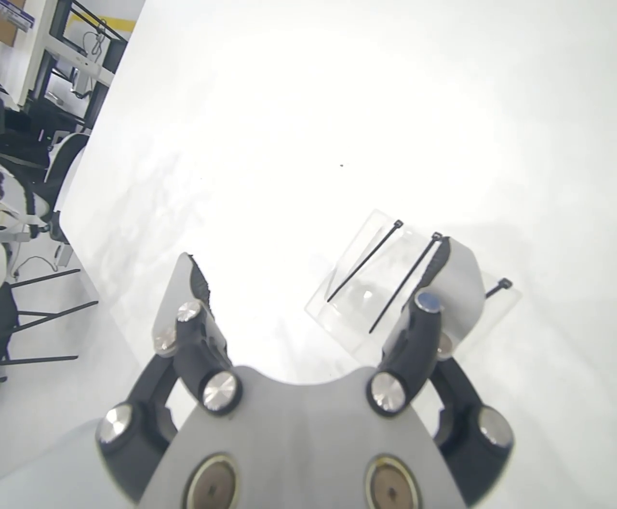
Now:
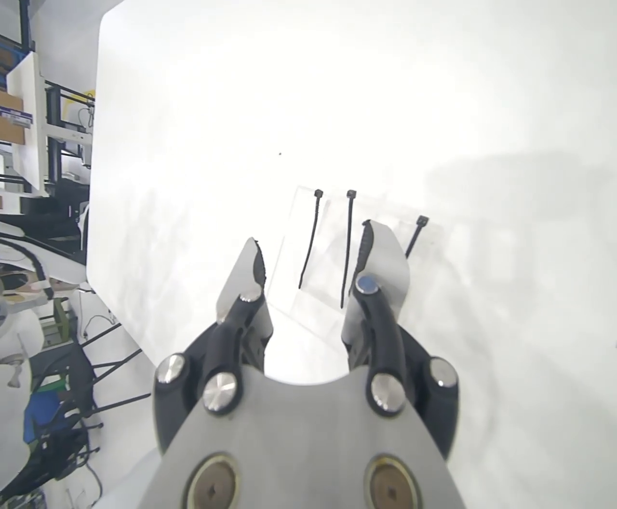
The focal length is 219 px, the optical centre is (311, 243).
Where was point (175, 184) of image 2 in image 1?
[207, 156]
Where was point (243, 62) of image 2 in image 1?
[326, 66]
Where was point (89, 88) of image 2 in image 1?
[107, 15]
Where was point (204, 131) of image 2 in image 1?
[259, 115]
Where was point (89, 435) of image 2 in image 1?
out of view
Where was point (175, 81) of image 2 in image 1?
[240, 54]
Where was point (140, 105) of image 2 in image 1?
[189, 62]
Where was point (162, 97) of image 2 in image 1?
[218, 63]
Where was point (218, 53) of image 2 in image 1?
[299, 46]
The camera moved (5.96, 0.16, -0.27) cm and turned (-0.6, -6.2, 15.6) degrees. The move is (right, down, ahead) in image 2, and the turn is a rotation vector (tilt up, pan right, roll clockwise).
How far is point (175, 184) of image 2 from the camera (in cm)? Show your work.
Same point in image 1: (207, 156)
Lens distortion: small
Corrected for the turn = (207, 156) rotated by (0.6, 6.2, -15.6) degrees = (216, 184)
Shift in x = 216 − 175 = 41 px
Pixels from centre = 216 − 311 = -95 px
Depth = (focal length × move right − pixels from centre × move ahead) / shift = (219 × 5.96 − (-95) × (-0.27)) / 41 = (1305.24 − 25.65) / 41 = 1279.59 / 41 = 31.2 cm
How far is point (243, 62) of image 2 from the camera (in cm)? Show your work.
Same point in image 1: (326, 66)
Lens distortion: small
Corrected for the turn = (326, 66) rotated by (0.6, 6.2, -15.6) degrees = (301, 61)
Shift in x = 301 − 243 = 58 px
Pixels from centre = 301 − 311 = -10 px
Depth = (focal length × move right − pixels from centre × move ahead) / shift = (219 × 5.96 − (-10) × (-0.27)) / 58 = (1305.24 − 2.7) / 58 = 1302.54 / 58 = 22.5 cm
